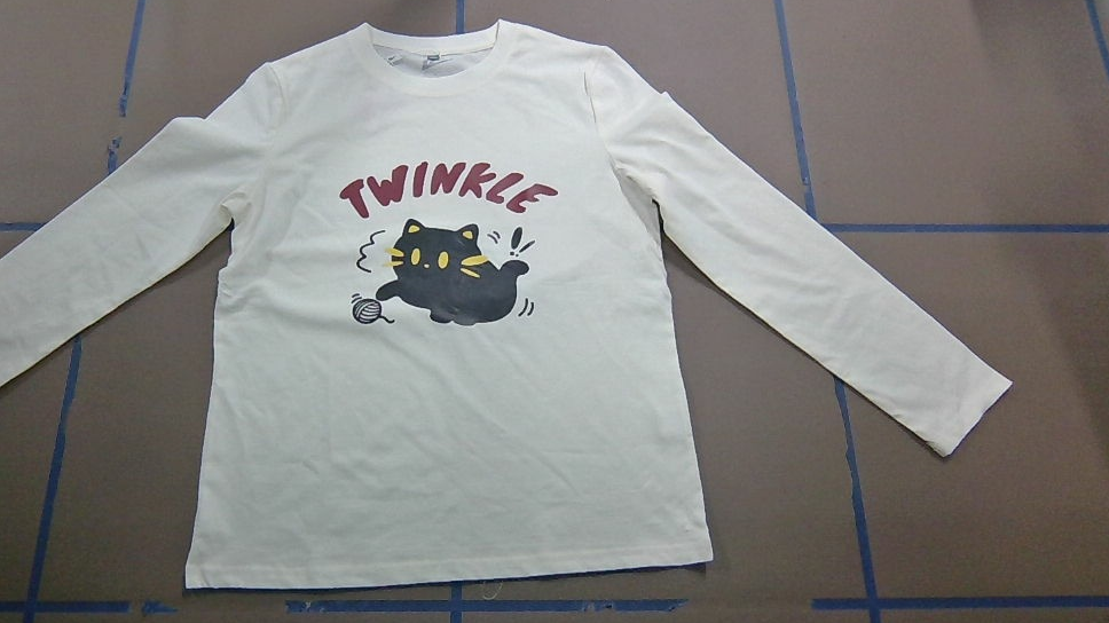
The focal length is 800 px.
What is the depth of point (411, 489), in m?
0.79
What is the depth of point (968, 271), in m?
0.89
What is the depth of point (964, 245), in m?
0.90
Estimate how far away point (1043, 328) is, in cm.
86.1
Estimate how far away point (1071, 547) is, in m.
0.79
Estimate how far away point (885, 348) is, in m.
0.85
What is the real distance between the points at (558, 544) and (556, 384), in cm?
16.2
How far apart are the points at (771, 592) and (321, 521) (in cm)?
43.8
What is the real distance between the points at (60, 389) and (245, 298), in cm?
20.8
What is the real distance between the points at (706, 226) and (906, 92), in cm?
32.8
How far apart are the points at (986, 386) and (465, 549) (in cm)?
56.7
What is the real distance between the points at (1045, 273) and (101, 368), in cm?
102.8
